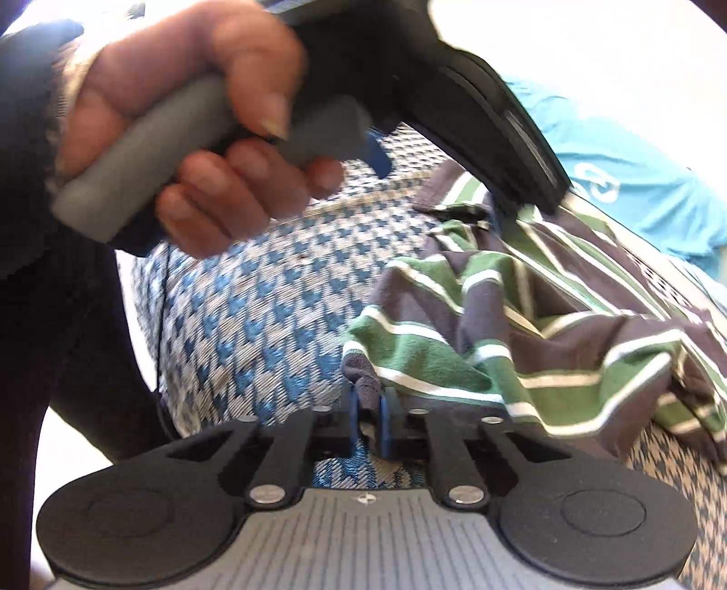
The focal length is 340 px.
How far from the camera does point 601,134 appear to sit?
39.5 cm

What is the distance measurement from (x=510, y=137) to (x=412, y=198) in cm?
22.7

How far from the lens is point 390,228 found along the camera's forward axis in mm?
297

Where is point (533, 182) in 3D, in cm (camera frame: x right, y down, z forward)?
(7.8, -6.2, 13.4)

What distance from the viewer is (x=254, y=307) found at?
20.6cm

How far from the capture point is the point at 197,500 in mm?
52

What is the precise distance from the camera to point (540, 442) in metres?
0.075

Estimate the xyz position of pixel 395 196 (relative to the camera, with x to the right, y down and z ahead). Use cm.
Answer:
(3.1, -12.5, 34.3)

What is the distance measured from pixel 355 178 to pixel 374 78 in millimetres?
252

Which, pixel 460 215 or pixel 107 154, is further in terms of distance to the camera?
pixel 460 215

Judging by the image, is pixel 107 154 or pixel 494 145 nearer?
pixel 107 154

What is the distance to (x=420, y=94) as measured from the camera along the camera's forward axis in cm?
12.5

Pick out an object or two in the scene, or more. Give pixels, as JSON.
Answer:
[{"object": "striped shirt", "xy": [523, 327]}]

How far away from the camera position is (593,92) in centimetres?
40.2

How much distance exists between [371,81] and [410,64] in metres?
0.018

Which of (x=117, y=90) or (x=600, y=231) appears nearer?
(x=117, y=90)

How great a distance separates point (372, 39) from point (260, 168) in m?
0.065

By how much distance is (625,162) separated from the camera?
14.93 inches
